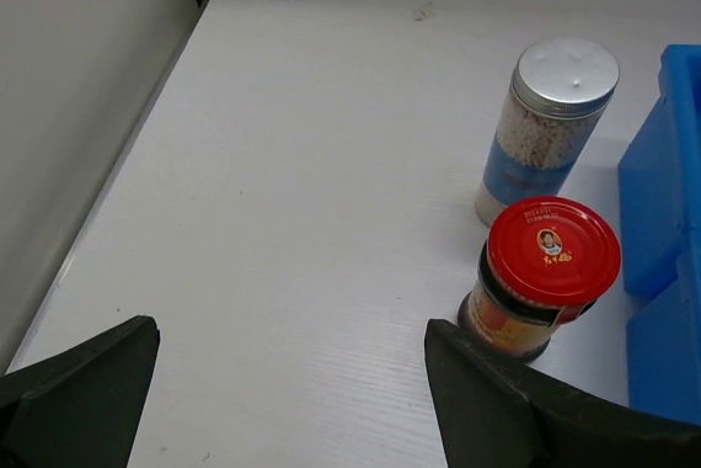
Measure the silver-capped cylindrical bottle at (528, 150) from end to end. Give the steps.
Actual size ~ 14.2 cm
Opposite edges: (494, 219), (584, 40)
Size in pixels = sqrt((584 - 494)**2 + (219 - 40)**2) = 200 px
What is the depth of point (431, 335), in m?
0.144
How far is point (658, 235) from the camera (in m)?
0.324
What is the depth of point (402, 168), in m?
0.454
